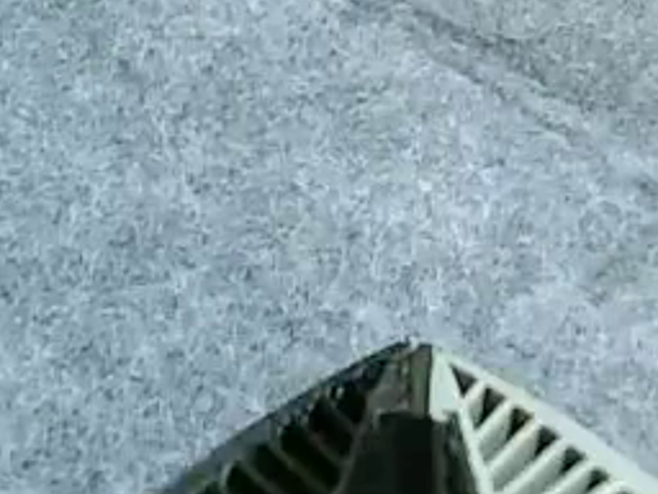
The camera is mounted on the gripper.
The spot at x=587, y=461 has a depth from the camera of 10.6cm.
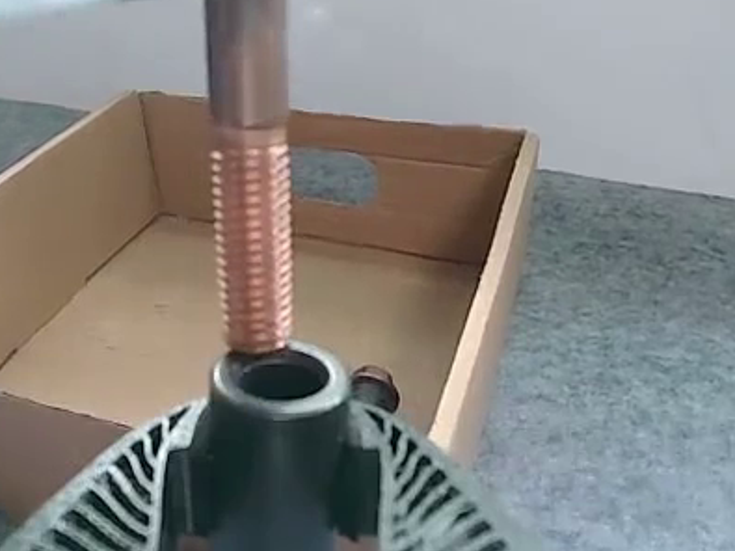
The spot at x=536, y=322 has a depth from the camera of 34.5cm.
